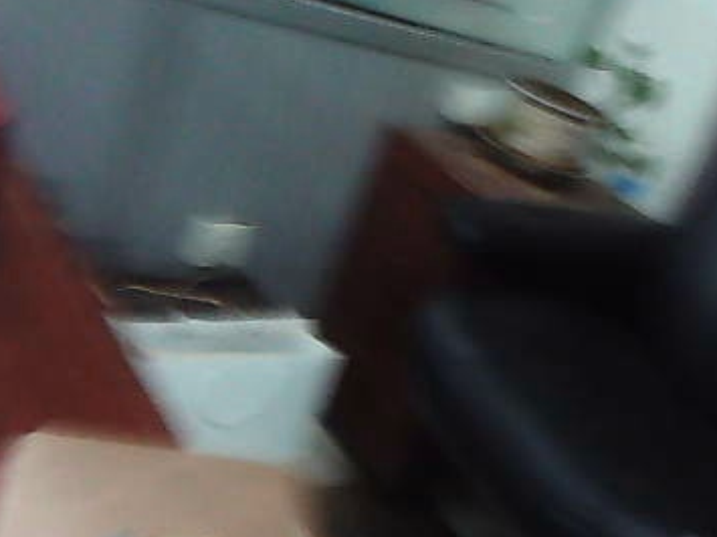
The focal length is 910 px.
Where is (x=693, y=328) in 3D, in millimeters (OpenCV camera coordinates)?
(507, 92, 1346)

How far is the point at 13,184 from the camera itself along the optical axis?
65.9 cm

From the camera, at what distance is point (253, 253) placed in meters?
1.630

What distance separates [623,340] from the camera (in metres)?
1.364

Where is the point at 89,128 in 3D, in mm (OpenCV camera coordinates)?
(-381, -203, 1383)

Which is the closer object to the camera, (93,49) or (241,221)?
(93,49)

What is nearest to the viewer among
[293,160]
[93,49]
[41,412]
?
[41,412]

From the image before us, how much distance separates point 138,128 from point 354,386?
1.821 feet

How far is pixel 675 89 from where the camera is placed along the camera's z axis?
1526 mm

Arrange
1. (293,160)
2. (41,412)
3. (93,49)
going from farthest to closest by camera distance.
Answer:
(293,160), (93,49), (41,412)

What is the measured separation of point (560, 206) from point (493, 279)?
0.537ft

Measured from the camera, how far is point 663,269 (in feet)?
4.636

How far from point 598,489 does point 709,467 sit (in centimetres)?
21.4

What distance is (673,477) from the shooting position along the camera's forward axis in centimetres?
105.5

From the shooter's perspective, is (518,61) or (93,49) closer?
(93,49)

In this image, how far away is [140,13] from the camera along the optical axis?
133.4cm

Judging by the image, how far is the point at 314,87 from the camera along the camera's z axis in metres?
1.513

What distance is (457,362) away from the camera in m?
1.161

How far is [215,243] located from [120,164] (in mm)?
222

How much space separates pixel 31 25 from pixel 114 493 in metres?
1.115

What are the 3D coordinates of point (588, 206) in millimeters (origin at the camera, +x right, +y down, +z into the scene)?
(385, -103, 1502)

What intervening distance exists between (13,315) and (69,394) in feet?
0.234

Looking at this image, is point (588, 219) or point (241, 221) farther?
point (241, 221)
